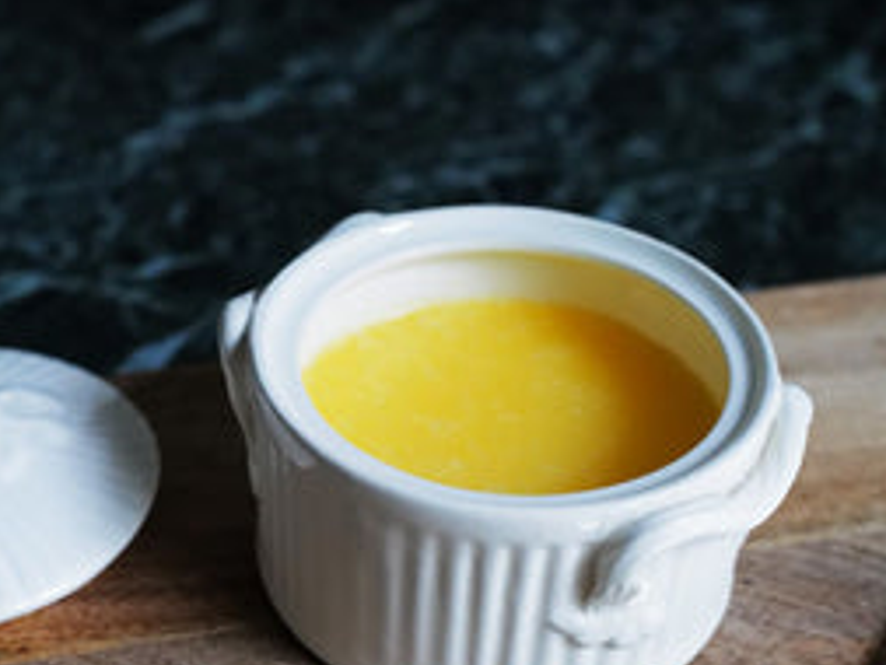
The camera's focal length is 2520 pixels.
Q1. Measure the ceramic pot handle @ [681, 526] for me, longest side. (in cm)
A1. 5

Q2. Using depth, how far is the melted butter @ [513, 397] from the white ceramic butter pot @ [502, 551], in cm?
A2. 4

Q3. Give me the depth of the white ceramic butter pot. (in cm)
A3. 41

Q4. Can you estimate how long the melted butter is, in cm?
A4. 7

